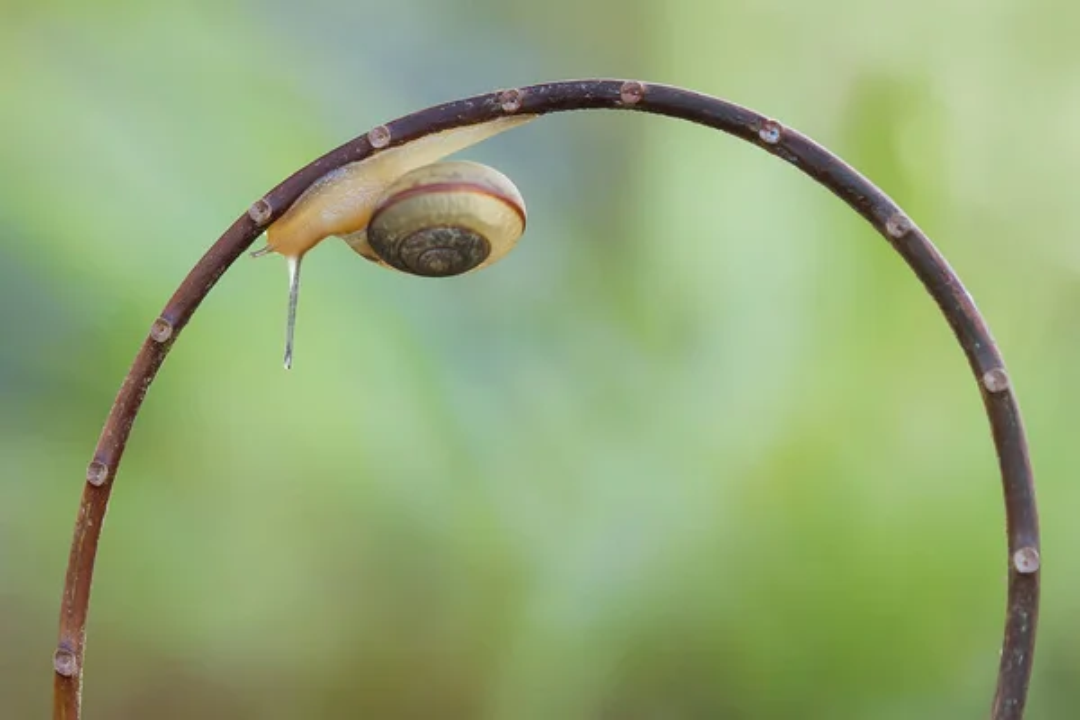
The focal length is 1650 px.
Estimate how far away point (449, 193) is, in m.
0.143
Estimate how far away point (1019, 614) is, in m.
0.134
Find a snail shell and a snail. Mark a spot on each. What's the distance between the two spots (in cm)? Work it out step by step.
Snail shell: pixel (447, 220), depth ≈ 14.4 cm
Snail: pixel (407, 213), depth ≈ 14.4 cm
Difference in the image plane ≈ 0.4 cm
Depth difference = 14.4 - 14.4 = 0.0 cm
Straight-line distance = √(difference in the image plane² + depth difference²) = √(0.4² + 0.0²) = 0.4 cm
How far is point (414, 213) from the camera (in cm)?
14.4
